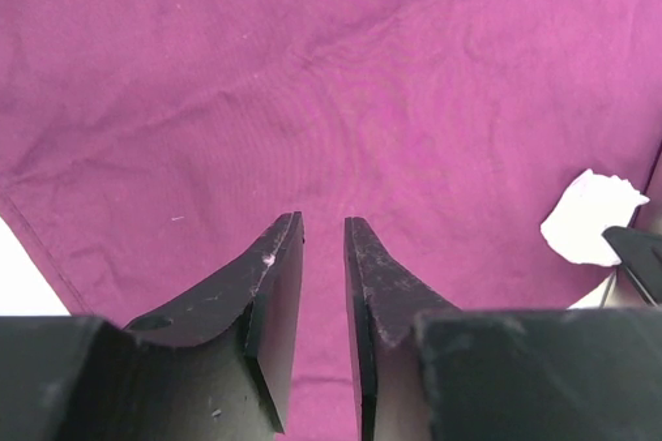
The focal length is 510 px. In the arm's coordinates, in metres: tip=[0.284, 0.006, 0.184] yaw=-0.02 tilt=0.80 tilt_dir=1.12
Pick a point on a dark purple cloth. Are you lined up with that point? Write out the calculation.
Dark purple cloth: pixel (186, 43)
Where the gripper would land, going straight down: (216, 146)
Gap right in the picture ~ -0.015 m
Gap up in the picture ~ 0.060 m
Picture right, in the arm's axes = (cos(yaw), sin(yaw)) = (cos(-0.02), sin(-0.02)) = (1.000, -0.020)
Picture up, in the arm's axes = (-sin(yaw), cos(yaw)) = (0.020, 1.000)
Move = gap right * picture right + gap up * picture up = -0.015 * (1.000, -0.020) + 0.060 * (0.020, 1.000) = (-0.014, 0.060) m
Target = tip + move = (0.284, 0.006) + (-0.014, 0.060) = (0.270, 0.066) m
Distance to move = sqrt((-0.014)**2 + 0.060**2) = 0.062 m
Lined up (within 0.02 m)? 0.062 >= 0.02, so no
